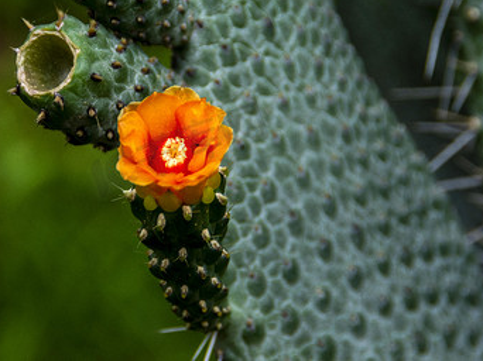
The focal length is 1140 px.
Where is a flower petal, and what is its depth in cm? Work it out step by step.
Pixel: (133, 137)
Opposite edges: (129, 112), (137, 162)
Span in pixels = √((137 - 129)² + (162 - 112)²) = 51 px
Real span ≈ 1.6 cm
Distance from the camera = focal length · real span / span in pixels = 1140 · 1.6 / 51 = 35.8 cm
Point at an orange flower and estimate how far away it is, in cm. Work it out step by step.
Pixel: (173, 145)
Opposite edges: (161, 206), (184, 88)
Span in pixels = √((184 - 161)² + (206 - 88)²) = 120 px
Real span ≈ 3.7 cm
Distance from the camera = focal length · real span / span in pixels = 1140 · 3.7 / 120 = 35.1 cm
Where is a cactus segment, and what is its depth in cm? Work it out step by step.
Pixel: (188, 255)
Opposite edges: (175, 210), (209, 330)
Span in pixels = √((209 - 175)² + (330 - 210)²) = 125 px
Real span ≈ 4.2 cm
Distance from the camera = focal length · real span / span in pixels = 1140 · 4.2 / 125 = 38.3 cm
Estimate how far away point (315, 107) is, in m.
0.50
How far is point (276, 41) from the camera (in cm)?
49.3
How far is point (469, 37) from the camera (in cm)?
55.4
